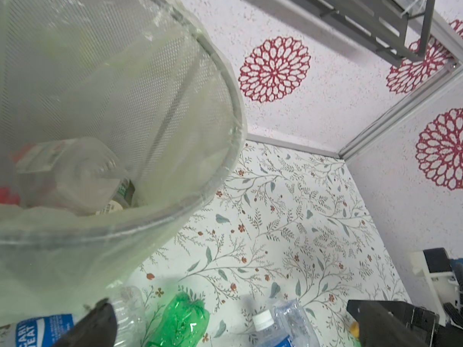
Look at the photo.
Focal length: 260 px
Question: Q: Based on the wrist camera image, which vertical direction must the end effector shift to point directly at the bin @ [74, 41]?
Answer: Up

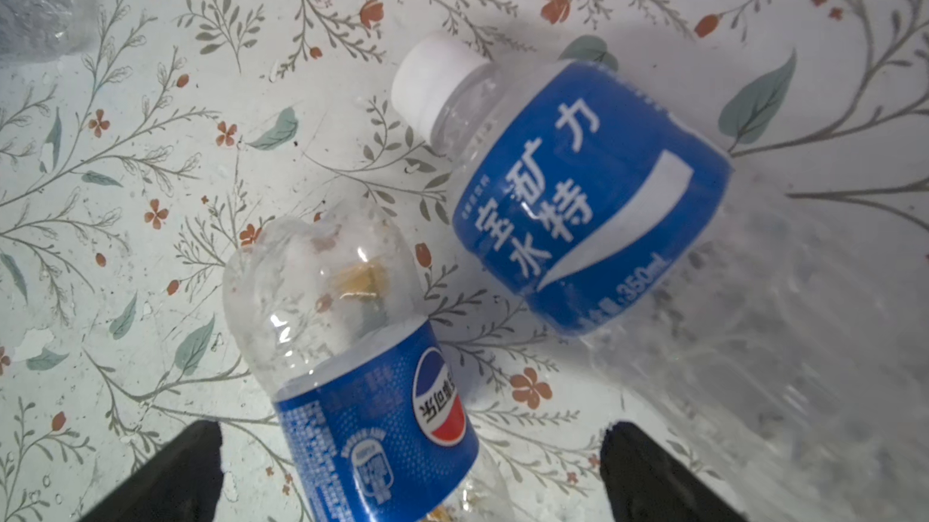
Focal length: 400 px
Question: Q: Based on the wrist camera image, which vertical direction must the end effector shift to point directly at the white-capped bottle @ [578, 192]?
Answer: Up

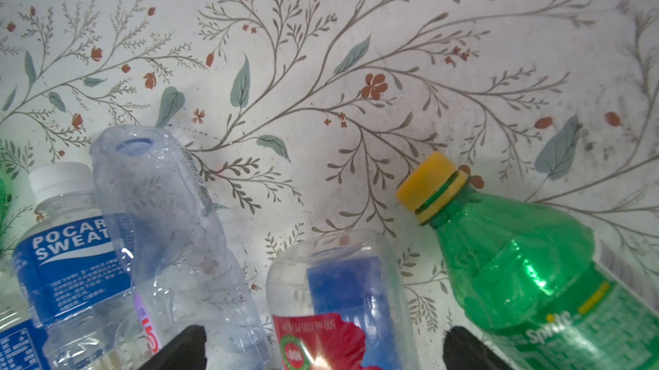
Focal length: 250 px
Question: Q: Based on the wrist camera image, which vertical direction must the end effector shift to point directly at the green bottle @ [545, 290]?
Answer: Up

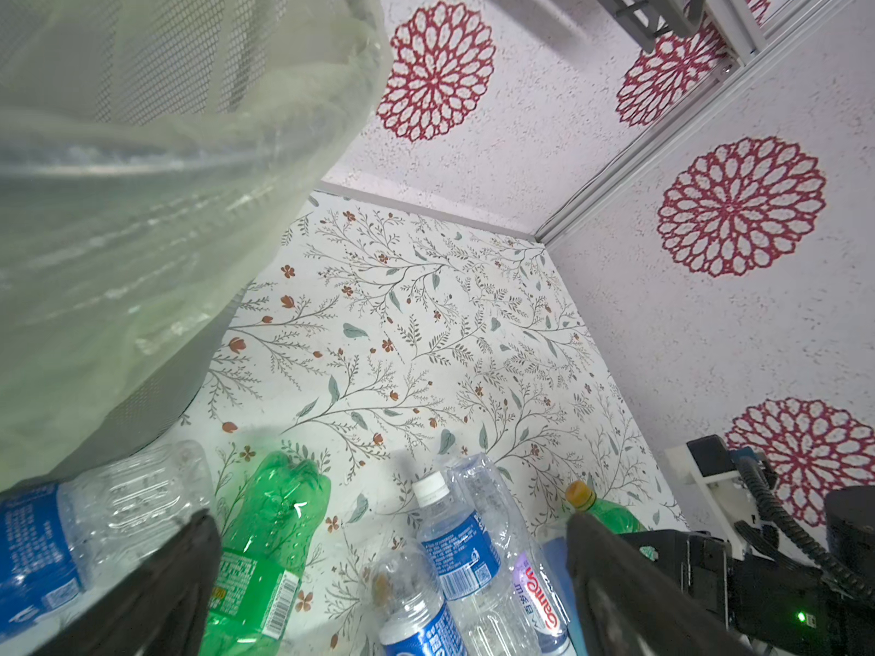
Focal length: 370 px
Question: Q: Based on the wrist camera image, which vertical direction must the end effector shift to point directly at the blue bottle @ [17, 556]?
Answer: Down

